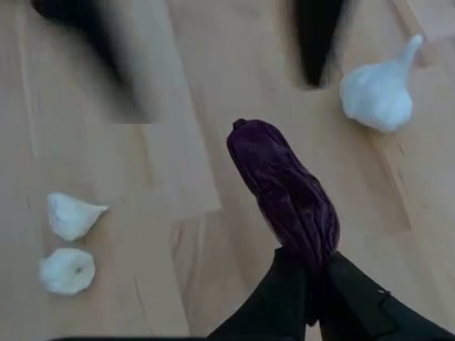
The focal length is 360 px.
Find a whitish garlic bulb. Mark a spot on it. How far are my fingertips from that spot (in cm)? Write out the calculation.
Where the fingertips would meet: at (312, 263), depth ~ 10.9 cm
Whitish garlic bulb: at (69, 265), depth ~ 24.7 cm
Ahead = object depth - fingertip depth = 24.7 - 10.9 = 13.8 cm
Right of the fingertips ~ -15.4 cm
Down from the fingertips ~ 2.5 cm
Distance = sqrt(ahead**2 + right**2 + down**2) = sqrt(13.8**2 + (-15.4)**2 + 2.5**2) = 20.8 cm
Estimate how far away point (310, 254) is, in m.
0.098
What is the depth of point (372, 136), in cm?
31.0
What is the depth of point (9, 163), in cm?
29.2
